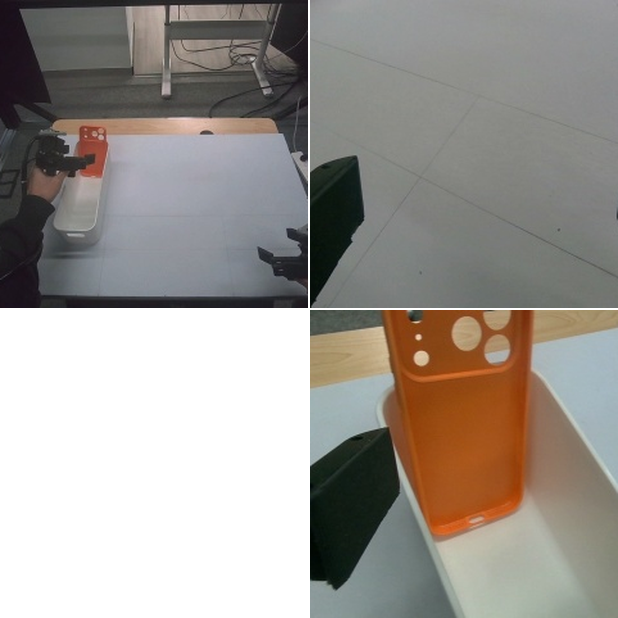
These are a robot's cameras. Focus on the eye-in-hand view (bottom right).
which one is more distant pixel (596, 388) or the orange phone case seen at (467, 431)
Answer:
pixel (596, 388)
Depth reading at the long white bin seen at (572, 522) (metres)? Just the number.
Answer:
0.174
is the camera less than 0.08 m away from pixel (431, 574)
Return a boolean.
Answer:
false
Quick sanity check: pixel (340, 413) more than 0.5 m out from the camera? Return a boolean.
Answer:
false
how far away is pixel (342, 510) from the camera in this shot
Answer in metres. Just the number.
Answer:
0.071
